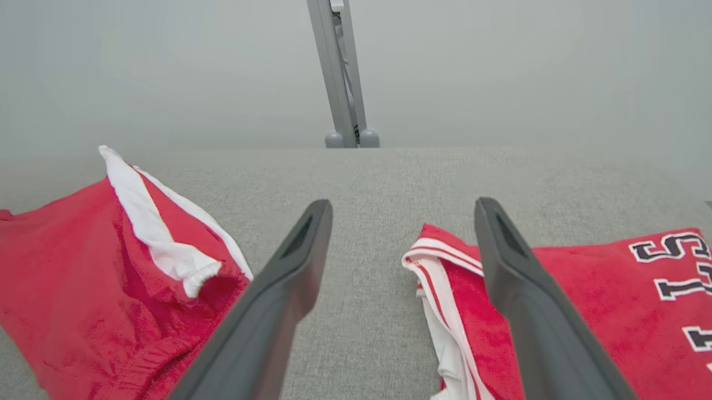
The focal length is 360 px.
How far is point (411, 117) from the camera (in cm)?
67.9
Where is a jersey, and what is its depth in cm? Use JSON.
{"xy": [620, 307], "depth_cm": 19.8}
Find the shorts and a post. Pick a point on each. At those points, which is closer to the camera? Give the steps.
Shorts: at (82, 272), depth ~ 23.0 cm
Post: at (330, 35), depth ~ 60.2 cm
Depths: 23.0 < 60.2
Closer: shorts
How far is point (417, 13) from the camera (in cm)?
57.1
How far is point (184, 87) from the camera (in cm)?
67.5
